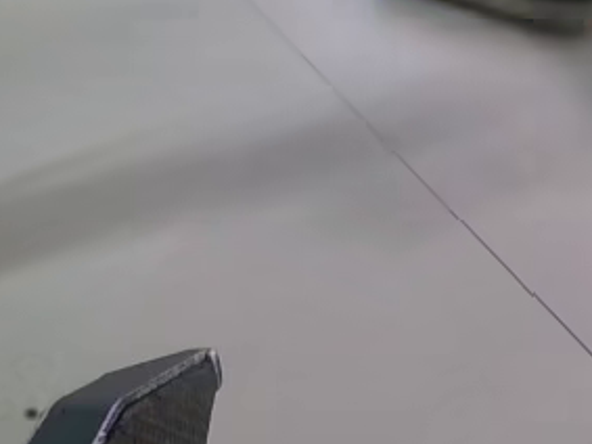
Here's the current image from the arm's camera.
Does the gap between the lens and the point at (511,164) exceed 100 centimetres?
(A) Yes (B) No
B
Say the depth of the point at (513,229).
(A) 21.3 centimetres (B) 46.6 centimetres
B
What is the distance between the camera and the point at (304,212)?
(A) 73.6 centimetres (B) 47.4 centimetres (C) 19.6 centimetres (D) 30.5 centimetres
B
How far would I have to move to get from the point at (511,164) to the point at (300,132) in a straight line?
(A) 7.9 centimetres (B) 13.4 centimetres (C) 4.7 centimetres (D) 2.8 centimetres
B
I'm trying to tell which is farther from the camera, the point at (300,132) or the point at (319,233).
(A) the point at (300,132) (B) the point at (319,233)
A
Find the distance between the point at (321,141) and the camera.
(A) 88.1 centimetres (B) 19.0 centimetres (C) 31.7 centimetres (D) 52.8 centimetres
D
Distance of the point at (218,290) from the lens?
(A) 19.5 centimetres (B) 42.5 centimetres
B
